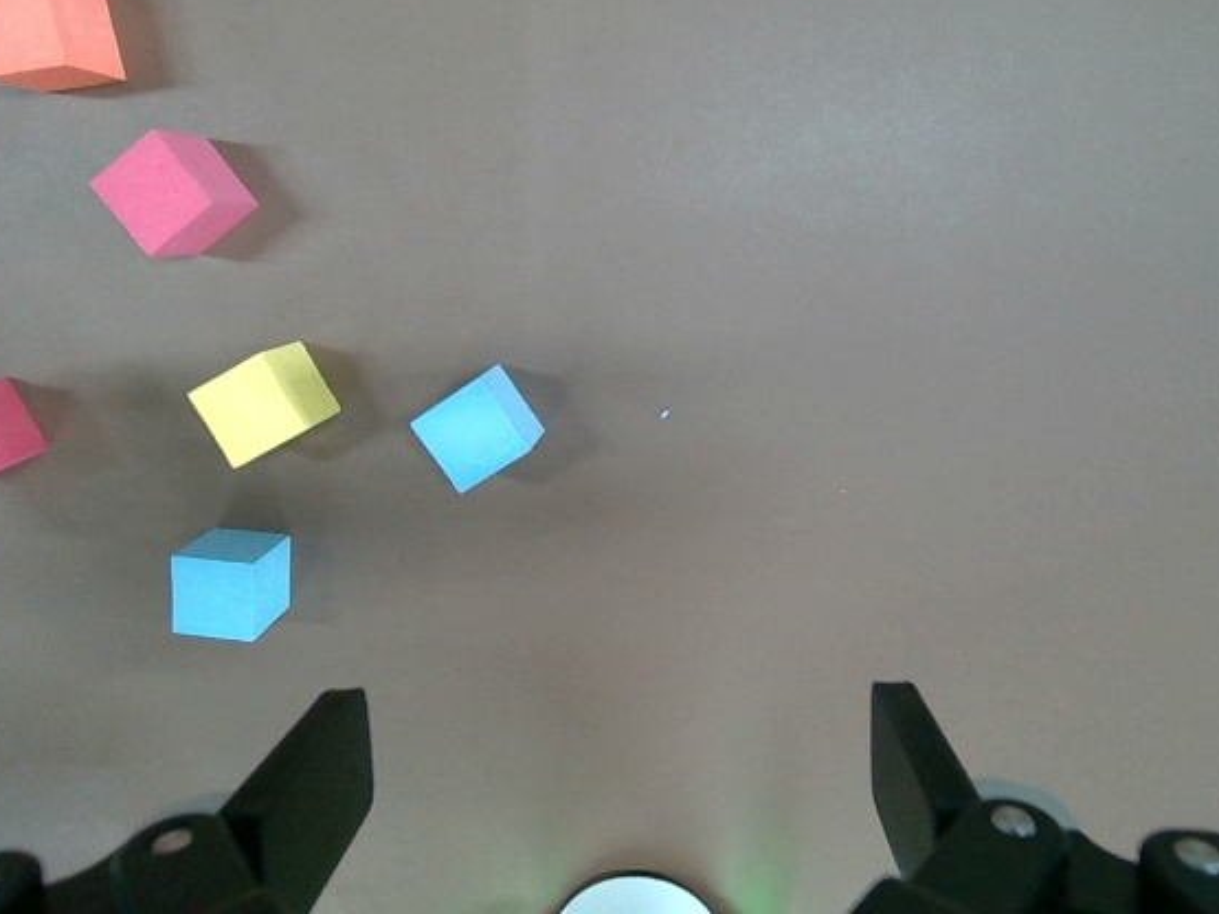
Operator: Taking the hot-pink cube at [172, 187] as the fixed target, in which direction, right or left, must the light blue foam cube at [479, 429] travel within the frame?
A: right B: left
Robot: B
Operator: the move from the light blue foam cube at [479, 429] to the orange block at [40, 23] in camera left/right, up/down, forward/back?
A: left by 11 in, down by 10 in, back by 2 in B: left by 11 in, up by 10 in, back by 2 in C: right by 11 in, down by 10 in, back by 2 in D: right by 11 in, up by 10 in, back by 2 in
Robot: B
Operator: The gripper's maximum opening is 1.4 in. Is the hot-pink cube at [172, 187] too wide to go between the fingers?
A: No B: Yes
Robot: B
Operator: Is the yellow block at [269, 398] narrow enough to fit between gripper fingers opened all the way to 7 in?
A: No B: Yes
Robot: B
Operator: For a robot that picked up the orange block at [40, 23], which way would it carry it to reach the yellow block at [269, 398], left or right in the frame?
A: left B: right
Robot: B
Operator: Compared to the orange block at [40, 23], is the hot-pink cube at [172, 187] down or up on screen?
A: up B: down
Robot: B
